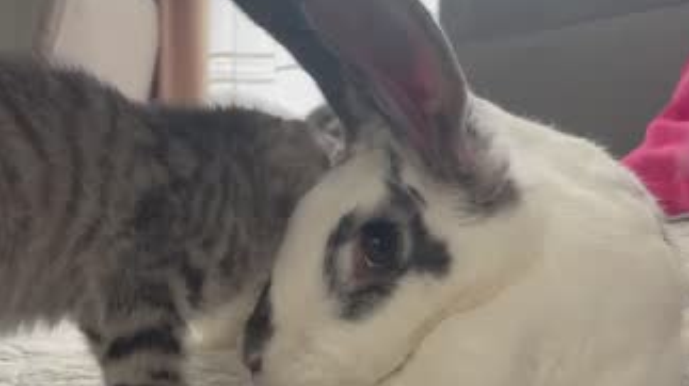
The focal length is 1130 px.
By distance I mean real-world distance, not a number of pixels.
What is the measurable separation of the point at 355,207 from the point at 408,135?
0.23ft

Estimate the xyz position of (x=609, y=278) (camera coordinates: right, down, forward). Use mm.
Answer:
(197, 64, 869)

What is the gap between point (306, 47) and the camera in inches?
40.3

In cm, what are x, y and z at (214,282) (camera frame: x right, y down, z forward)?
(-13, 9, 110)

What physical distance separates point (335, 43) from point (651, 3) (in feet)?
4.40

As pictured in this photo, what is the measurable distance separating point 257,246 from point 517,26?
4.32 ft

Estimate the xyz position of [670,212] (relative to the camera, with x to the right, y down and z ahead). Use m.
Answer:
(0.41, 0.02, 1.47)

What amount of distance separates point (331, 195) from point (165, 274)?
226 mm

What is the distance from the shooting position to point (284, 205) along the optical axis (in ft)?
3.72

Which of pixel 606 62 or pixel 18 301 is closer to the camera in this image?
pixel 18 301

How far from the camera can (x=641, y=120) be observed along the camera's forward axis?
6.44ft

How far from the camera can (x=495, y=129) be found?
981mm

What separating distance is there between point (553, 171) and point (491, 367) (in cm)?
22

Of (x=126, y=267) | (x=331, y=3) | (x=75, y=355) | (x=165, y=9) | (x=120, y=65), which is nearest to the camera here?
(x=331, y=3)

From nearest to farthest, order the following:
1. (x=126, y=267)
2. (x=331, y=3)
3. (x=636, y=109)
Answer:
(x=331, y=3) < (x=126, y=267) < (x=636, y=109)

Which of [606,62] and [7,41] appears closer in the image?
[606,62]

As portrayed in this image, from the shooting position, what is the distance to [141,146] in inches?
44.4

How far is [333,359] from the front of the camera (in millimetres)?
847

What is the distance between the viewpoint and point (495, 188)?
88cm

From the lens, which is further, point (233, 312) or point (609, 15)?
point (609, 15)

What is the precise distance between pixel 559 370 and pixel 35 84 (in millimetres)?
592

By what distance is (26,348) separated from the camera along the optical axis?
4.42ft

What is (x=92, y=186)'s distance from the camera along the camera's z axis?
3.55ft
